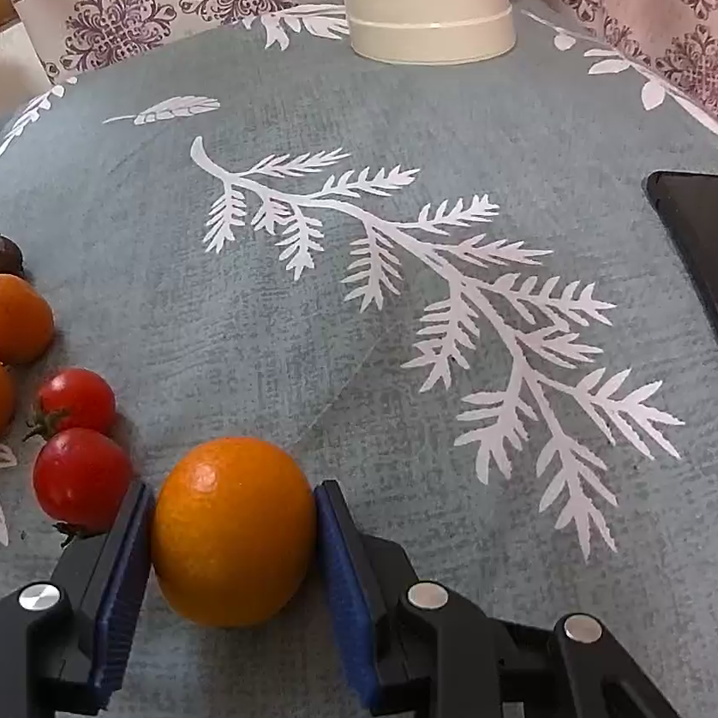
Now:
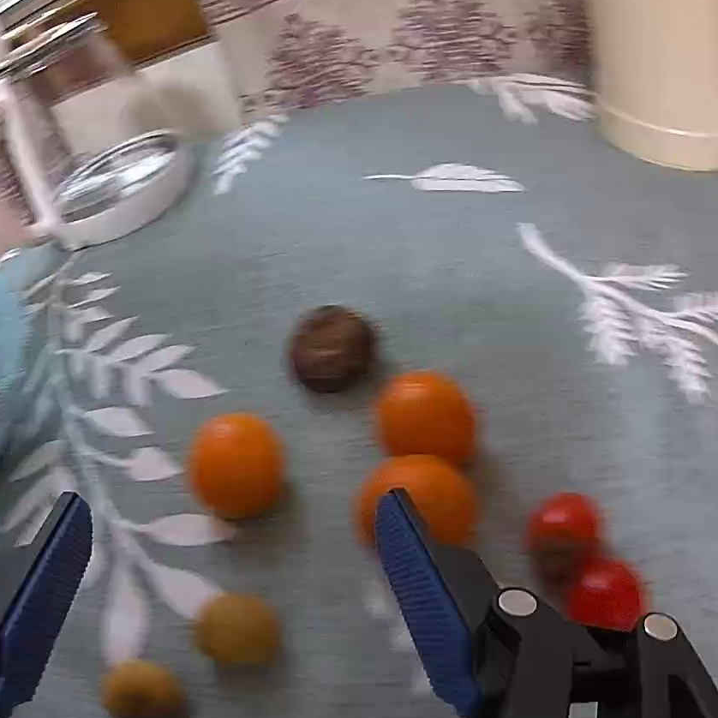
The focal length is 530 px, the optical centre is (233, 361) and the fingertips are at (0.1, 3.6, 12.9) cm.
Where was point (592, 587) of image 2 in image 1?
[42, 456]
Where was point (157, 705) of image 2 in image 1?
out of view
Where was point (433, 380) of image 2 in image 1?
[1, 281]
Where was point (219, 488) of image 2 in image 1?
out of view
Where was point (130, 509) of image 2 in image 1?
out of view
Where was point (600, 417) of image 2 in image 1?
[178, 304]
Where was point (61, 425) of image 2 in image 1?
out of view
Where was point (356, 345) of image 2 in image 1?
out of view
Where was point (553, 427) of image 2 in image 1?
[130, 318]
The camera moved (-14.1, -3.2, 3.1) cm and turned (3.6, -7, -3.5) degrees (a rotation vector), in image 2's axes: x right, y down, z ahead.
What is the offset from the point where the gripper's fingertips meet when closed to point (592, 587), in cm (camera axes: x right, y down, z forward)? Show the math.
In image 1: (42, 456)
Lens distortion: too large to triangulate
Estimated depth ≈ 11.6 cm
Right of the camera ≈ 10.3 cm
Down from the camera ≈ 6.5 cm
Offset = (right, down, depth) - fingertips = (10.3, 6.5, 11.6) - (0.1, 3.6, 12.9) = (10.2, 2.9, -1.3) cm
Is that point where the fingertips would close? no
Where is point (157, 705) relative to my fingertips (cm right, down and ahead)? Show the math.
In image 1: out of view, so can't triangulate
Estimated depth ≈ 14.4 cm
Right of the camera ≈ -2.5 cm
Down from the camera ≈ 11.2 cm
Offset = (right, down, depth) - fingertips = (-2.5, 11.2, 14.4) - (0.1, 3.6, 12.9) = (-2.6, 7.6, 1.5) cm
Is that point where the fingertips would close? no
